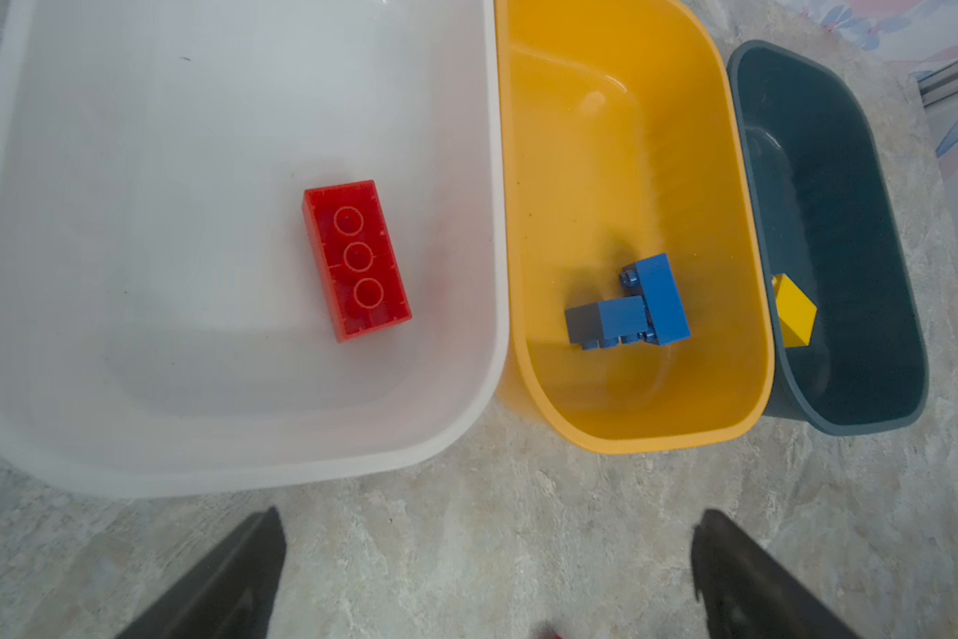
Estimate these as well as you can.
The smooth yellow-orange plastic tub at (587, 64) sits 300 mm from the gripper's fingertips.
Relative to the gripper, the long glossy red plastic brick is on the left.
Seen from the wrist camera, the dark teal plastic tub at (837, 170) is offset from the fingertips by 289 mm right.
The hand-frame displacement from the fingertips to the white translucent plastic tub at (54, 64) is 140 mm left, 77 mm up and 104 mm forward.
